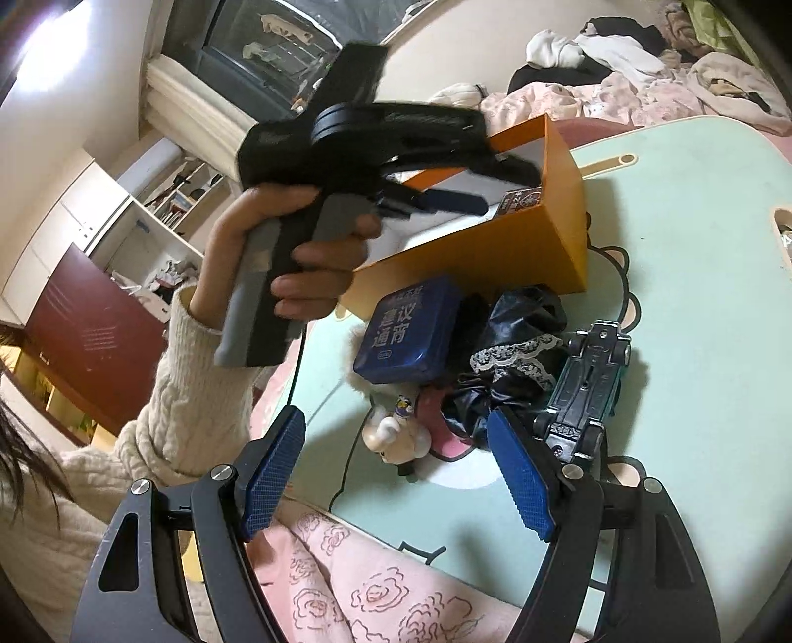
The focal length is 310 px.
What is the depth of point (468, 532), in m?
0.123
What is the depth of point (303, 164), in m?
0.122
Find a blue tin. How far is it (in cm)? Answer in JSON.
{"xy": [406, 332], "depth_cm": 17.3}
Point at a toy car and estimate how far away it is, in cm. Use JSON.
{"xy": [589, 381], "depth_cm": 10.0}
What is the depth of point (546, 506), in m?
0.060
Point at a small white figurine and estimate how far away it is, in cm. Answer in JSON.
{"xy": [396, 436], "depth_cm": 15.9}
